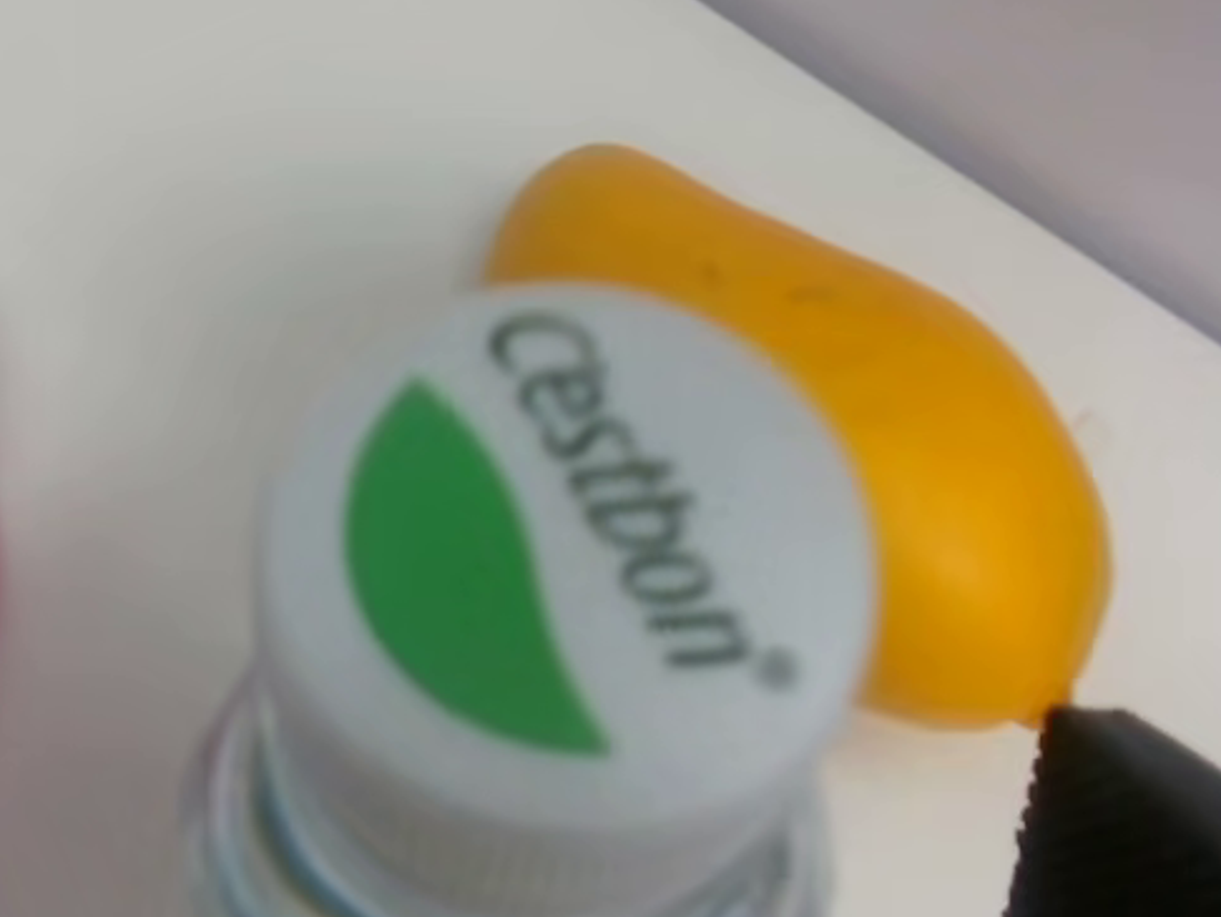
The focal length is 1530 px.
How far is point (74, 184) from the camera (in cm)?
32.0
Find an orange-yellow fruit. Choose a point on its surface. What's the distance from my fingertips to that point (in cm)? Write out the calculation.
Where the fingertips would meet: at (486, 819), depth ≈ 12.0 cm
Orange-yellow fruit: at (903, 466), depth ≈ 23.2 cm
Ahead = object depth - fingertip depth = 23.2 - 12.0 = 11.2 cm
Right of the fingertips ≈ 6.5 cm
Down from the fingertips ≈ -2.6 cm
Straight-line distance = √(ahead² + right² + down²) = √(11.2² + 6.5² + (-2.6)²) = 13.2 cm
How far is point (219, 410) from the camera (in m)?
0.294
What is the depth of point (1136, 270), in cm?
32.7
